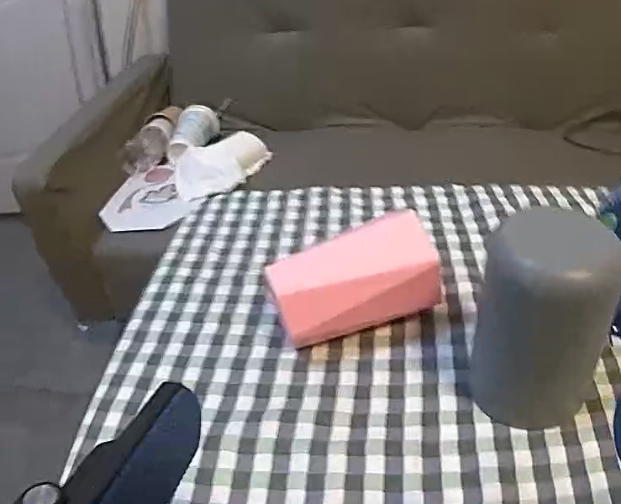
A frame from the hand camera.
(1) Locate a grey cup and estimate the distance from the camera (inches).
Solution: x=544, y=316, 8.0 inches
(2) From the surface at x=397, y=375, how far is the surface at x=49, y=9?
Solution: Straight line: 56.7 inches.
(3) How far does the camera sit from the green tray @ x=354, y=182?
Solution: This image doesn't seem to have a green tray in it.
(4) quick q: the surface at x=186, y=191 under 30 inches from the cam?
Solution: Nope
